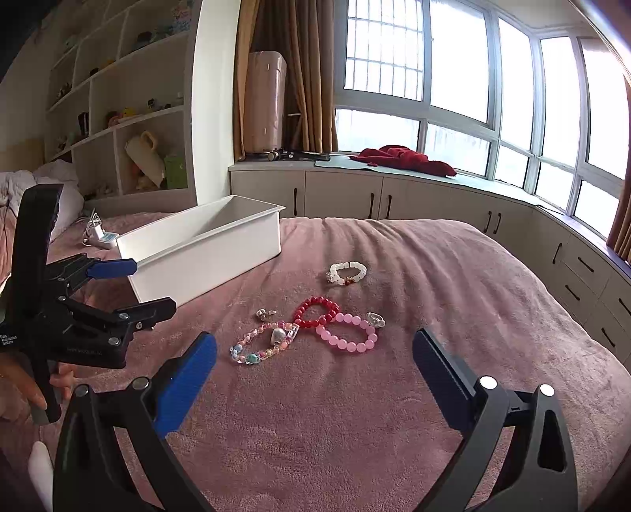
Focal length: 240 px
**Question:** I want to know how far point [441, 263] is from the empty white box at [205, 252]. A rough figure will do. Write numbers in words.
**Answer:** forty-one centimetres

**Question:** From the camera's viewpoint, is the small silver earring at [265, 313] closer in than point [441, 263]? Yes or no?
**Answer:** yes

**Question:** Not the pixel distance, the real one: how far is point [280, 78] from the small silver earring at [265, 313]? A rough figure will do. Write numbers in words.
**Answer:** one hundred twenty-three centimetres

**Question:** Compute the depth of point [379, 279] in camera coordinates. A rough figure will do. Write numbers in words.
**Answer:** thirty-nine centimetres

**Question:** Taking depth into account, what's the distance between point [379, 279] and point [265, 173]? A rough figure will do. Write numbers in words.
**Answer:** eighty-four centimetres

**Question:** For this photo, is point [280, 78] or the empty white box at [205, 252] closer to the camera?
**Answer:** the empty white box at [205, 252]

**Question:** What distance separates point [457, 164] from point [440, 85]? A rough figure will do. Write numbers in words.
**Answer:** sixty-four centimetres

